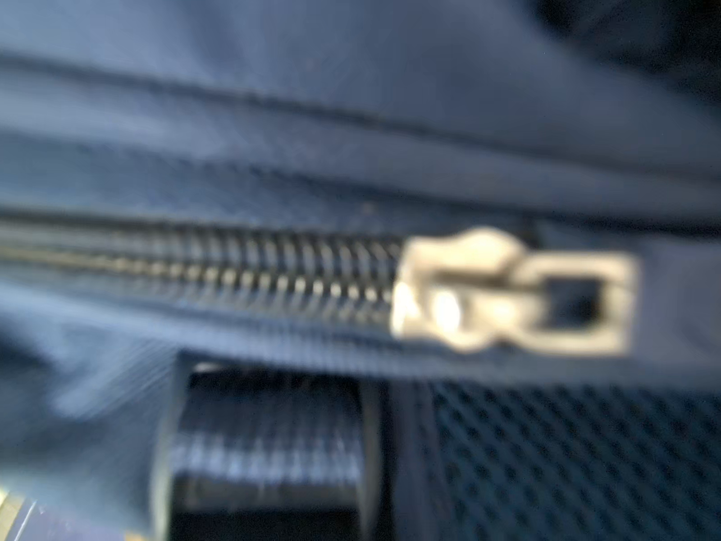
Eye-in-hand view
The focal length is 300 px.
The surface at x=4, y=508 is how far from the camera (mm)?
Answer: 193 millimeters
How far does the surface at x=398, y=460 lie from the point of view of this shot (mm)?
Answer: 70 millimeters
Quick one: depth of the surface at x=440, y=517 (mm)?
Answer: 68 millimeters
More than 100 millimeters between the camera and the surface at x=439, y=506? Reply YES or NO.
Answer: NO
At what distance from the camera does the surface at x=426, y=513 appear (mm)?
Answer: 66 millimeters
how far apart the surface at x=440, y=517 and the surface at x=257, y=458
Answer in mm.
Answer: 41 millimeters
